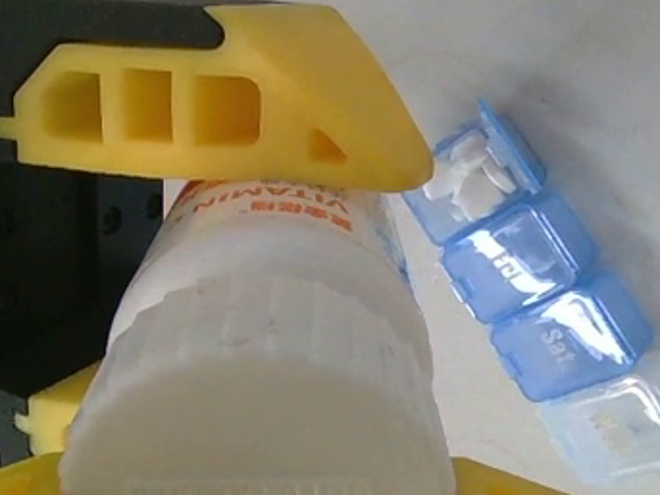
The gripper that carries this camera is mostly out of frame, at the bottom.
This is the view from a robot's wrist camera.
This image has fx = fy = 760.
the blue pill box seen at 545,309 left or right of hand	right
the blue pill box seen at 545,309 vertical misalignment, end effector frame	down: 2.1 inches
